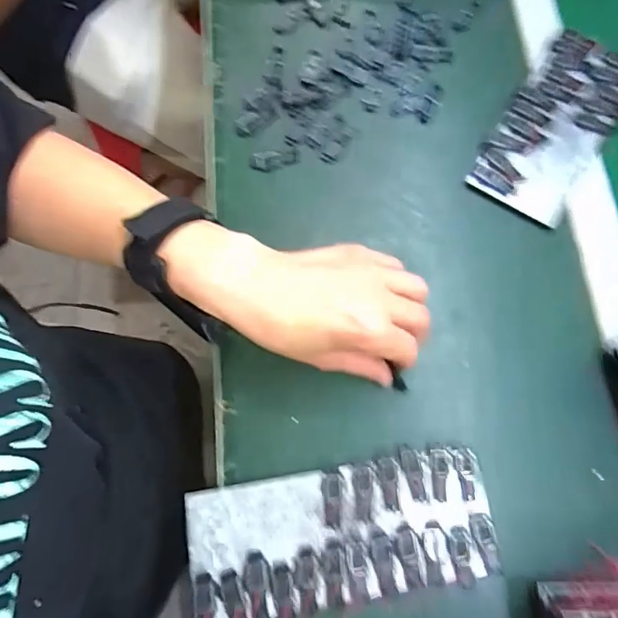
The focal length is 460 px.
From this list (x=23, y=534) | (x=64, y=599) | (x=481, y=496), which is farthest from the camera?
(x=481, y=496)

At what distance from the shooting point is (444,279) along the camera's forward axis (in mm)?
372

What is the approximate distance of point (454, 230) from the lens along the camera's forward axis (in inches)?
14.83

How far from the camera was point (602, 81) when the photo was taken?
397 millimetres

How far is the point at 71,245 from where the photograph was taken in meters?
0.350

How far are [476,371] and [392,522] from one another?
0.131 m

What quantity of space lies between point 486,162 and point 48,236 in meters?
0.343

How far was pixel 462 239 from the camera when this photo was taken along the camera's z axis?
1.230 feet

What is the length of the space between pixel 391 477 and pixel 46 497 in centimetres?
20.4

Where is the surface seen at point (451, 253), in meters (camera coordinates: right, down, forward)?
(0.120, -0.046, 0.375)

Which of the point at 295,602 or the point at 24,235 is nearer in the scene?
the point at 295,602

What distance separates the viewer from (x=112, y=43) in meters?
0.606

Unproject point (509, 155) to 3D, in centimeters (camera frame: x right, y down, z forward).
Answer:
(17.3, -13.1, 38.0)

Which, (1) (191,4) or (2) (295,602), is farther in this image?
(1) (191,4)

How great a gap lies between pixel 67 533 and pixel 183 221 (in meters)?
0.194

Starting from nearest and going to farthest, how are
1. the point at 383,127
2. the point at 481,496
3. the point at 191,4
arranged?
the point at 481,496, the point at 383,127, the point at 191,4

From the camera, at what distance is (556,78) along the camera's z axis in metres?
0.398

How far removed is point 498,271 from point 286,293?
0.189 m

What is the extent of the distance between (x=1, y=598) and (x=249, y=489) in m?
0.139

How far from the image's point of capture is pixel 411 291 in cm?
29.7

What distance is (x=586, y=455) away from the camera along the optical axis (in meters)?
0.330

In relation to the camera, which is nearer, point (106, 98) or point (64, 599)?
point (64, 599)

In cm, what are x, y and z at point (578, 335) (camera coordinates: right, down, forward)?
(20.9, 2.1, 33.9)
